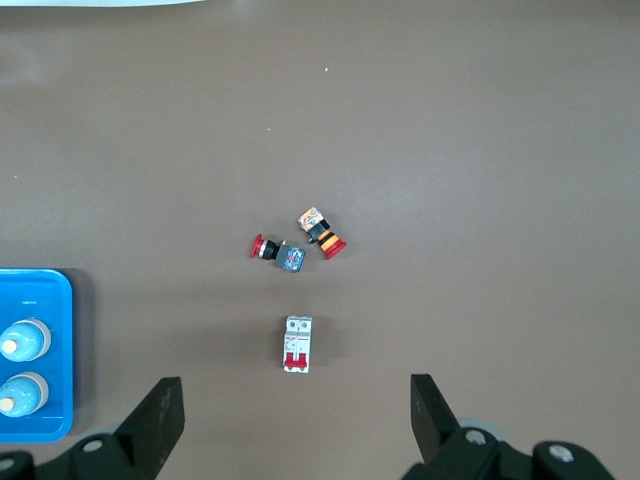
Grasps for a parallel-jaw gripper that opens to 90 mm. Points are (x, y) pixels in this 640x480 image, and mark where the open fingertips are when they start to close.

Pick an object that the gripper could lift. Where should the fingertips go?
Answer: [[273, 268], [286, 234]]

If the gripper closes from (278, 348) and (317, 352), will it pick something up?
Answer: Yes

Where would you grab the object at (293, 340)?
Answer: [[279, 338], [317, 340]]

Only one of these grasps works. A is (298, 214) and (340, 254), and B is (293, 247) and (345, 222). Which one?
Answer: A

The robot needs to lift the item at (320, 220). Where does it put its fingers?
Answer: [[307, 244], [334, 221]]

